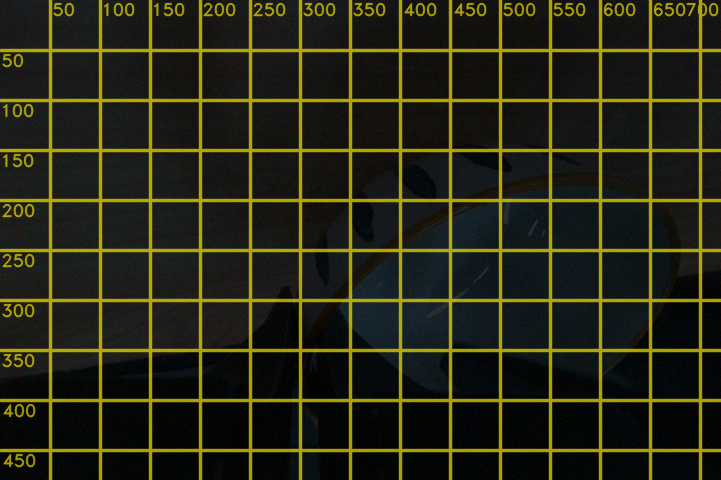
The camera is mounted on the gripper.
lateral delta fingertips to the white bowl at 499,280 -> right 7.4 centimetres
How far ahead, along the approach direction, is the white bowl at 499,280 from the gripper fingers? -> about 1.6 centimetres
